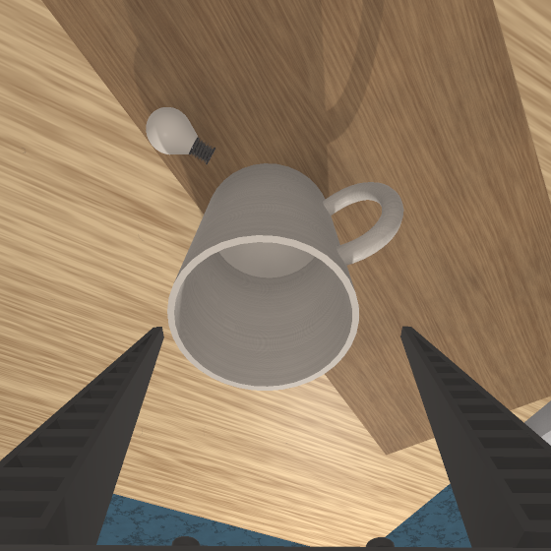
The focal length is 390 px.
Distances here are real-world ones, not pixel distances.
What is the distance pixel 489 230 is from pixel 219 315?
0.636 ft

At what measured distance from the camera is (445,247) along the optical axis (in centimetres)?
27.8

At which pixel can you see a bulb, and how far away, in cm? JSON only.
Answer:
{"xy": [175, 135], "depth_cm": 21.7}

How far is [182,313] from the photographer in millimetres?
188

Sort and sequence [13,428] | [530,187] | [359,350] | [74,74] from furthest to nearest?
[13,428] > [359,350] > [530,187] > [74,74]

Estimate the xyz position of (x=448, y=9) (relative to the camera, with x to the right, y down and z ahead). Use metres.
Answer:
(0.092, -0.141, 0.208)

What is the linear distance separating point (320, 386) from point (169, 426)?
0.151 meters

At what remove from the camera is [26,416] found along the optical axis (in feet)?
1.212

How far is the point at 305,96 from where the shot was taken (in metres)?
0.230

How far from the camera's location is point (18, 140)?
0.797 ft

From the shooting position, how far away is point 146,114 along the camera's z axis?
235mm

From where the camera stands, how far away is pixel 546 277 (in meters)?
0.291

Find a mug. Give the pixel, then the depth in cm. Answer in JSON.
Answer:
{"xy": [274, 288], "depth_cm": 27.3}

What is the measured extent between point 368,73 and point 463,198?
103mm

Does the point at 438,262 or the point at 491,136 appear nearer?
the point at 491,136

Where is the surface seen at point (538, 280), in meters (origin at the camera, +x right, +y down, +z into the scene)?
(0.196, 0.004, 0.292)

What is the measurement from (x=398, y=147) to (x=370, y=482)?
0.350 meters

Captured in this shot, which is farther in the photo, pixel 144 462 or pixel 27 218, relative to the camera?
pixel 144 462

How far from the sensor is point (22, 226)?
0.272m
